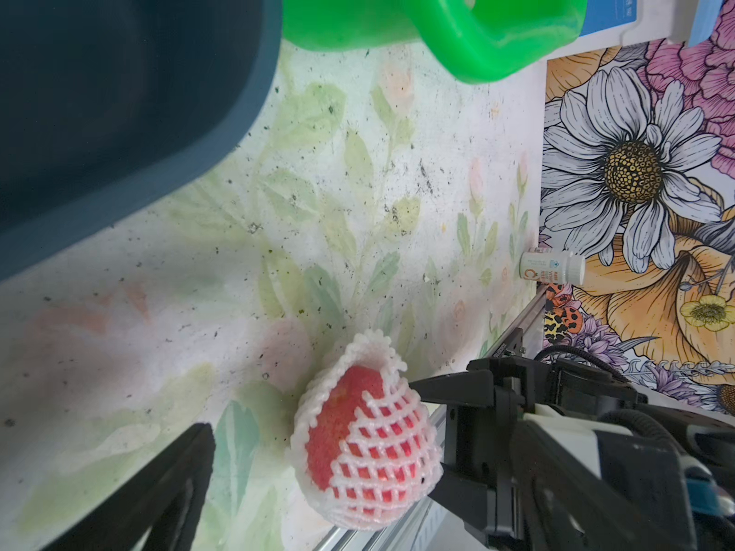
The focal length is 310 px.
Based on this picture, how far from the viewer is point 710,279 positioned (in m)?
0.511

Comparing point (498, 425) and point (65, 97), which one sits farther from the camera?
point (498, 425)

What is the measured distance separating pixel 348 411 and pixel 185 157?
125mm

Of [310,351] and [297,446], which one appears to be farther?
[310,351]

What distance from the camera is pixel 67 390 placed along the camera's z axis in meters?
0.102

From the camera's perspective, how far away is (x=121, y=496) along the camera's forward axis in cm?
6.8

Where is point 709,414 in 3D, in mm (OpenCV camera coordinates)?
(603, 229, 553)

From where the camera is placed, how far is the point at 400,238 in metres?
0.237

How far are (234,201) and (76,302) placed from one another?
0.211 ft

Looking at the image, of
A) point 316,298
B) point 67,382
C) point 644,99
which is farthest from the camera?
point 644,99

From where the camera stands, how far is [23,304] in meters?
0.092

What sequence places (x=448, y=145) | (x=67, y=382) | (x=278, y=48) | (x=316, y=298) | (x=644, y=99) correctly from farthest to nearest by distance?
1. (x=644, y=99)
2. (x=448, y=145)
3. (x=316, y=298)
4. (x=67, y=382)
5. (x=278, y=48)

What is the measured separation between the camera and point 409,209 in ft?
0.798

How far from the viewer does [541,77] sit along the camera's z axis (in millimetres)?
494

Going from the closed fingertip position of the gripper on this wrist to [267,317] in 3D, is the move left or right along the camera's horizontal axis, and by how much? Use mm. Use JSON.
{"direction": "left", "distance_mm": 50}

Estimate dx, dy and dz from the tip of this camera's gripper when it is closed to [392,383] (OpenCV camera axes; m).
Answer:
(0.013, 0.004, 0.065)

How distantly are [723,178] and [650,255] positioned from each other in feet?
0.452

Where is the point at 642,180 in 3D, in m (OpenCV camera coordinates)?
(0.479, -0.156, 0.534)

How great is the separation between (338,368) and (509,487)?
0.119 meters

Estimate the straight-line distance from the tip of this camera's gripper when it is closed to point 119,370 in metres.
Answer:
0.092

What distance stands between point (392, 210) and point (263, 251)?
0.355 feet

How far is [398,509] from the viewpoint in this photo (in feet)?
0.485

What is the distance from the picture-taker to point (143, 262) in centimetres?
11.4

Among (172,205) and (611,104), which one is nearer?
(172,205)

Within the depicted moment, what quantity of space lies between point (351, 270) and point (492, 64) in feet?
0.420

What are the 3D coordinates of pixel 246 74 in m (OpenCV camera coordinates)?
(-0.028, -0.044, 0.070)

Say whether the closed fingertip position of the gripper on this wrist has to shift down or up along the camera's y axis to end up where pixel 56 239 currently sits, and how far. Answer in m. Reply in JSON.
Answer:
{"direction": "up", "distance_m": 0.053}
